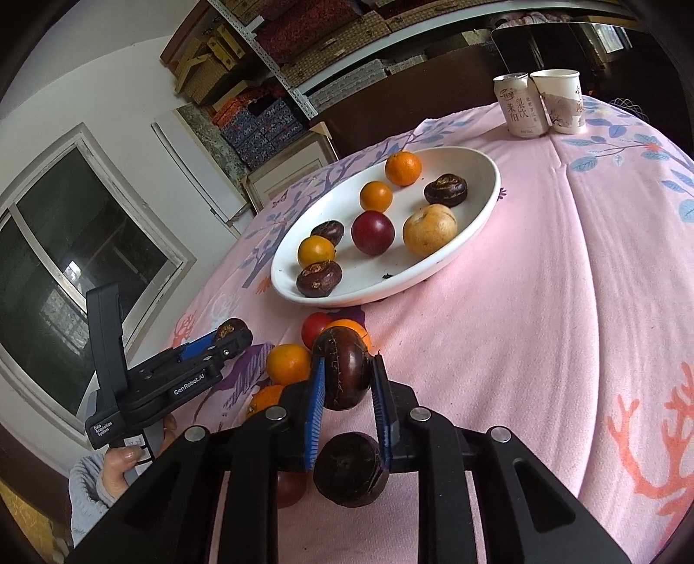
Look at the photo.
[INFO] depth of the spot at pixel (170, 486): 44 mm
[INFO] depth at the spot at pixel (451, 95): 778 mm
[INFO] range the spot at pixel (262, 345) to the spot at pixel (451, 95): 1105 mm
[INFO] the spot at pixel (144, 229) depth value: 1077 mm
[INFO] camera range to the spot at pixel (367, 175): 348 mm
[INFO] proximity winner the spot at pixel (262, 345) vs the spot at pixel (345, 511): the spot at pixel (345, 511)
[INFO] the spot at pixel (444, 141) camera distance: 367 mm
